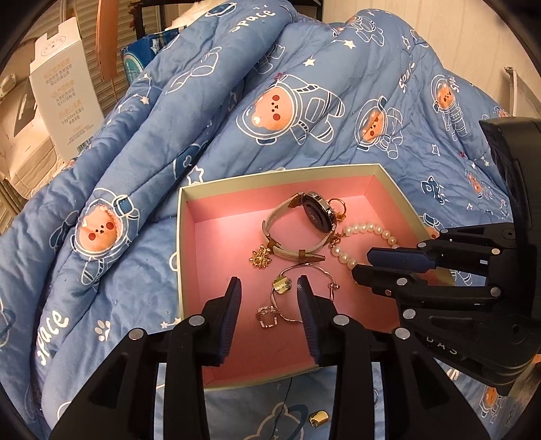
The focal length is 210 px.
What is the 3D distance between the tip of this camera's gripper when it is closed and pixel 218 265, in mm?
60

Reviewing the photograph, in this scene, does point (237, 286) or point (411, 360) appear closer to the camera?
point (411, 360)

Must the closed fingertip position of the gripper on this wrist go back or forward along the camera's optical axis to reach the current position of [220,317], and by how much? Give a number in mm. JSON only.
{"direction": "back", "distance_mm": 50}

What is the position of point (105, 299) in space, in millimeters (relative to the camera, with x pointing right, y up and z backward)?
(-150, -65, -136)

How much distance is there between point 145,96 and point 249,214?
0.667ft

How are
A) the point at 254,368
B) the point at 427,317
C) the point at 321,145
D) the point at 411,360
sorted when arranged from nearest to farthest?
the point at 411,360
the point at 427,317
the point at 254,368
the point at 321,145

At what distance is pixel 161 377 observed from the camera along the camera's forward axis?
0.108 metres

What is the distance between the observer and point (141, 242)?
0.567 feet

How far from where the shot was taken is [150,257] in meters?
0.165

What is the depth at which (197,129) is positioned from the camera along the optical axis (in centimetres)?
17.0

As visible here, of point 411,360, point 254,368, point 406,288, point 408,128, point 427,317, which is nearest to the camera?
point 411,360

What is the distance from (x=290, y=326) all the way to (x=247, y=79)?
0.291 metres

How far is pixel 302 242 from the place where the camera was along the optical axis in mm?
188

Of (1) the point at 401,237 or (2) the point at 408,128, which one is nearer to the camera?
(1) the point at 401,237

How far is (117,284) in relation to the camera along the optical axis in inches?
5.71

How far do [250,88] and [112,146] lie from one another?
0.182 metres

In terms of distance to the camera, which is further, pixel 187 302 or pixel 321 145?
pixel 321 145

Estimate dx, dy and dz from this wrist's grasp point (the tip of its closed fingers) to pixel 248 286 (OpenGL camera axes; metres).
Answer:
(-0.017, -0.013, -0.033)

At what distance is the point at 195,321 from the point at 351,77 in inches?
9.91

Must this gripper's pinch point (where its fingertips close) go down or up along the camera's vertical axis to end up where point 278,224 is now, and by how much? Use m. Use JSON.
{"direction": "up", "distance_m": 0.038}

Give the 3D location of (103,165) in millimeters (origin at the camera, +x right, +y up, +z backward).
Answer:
(-164, 61, -148)

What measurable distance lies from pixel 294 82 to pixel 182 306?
21.3 centimetres

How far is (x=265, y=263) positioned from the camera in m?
0.172

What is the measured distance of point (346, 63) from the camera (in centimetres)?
15.8

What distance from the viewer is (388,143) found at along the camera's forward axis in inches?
9.72

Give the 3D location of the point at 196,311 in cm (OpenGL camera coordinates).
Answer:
(-5.2, -5.9, -13.2)

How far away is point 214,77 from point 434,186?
0.335 meters
